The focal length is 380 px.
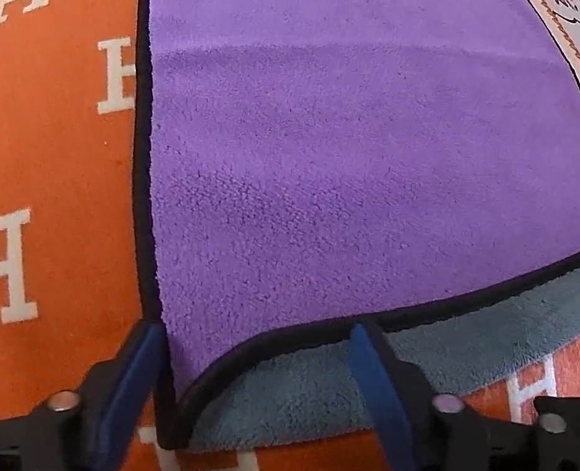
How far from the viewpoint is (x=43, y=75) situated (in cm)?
14.6

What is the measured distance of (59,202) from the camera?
0.438 feet

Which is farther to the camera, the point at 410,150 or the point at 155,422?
the point at 410,150

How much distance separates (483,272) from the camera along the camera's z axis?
0.493 feet

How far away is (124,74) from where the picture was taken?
0.501 ft

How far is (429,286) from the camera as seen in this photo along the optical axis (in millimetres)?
144

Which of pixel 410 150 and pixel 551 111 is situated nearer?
pixel 410 150

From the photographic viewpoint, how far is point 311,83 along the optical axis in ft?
0.526

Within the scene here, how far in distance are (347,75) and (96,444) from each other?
16.9 cm

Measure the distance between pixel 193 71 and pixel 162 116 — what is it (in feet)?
0.086

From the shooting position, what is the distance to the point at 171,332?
12.4cm

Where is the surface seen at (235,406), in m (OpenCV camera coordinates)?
(-0.017, 0.056, 0.115)

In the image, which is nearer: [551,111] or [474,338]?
[474,338]

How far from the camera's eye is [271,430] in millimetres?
117

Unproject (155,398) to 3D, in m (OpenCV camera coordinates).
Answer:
(-0.045, 0.057, 0.117)

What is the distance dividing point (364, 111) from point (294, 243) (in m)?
0.069

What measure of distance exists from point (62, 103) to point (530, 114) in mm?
249
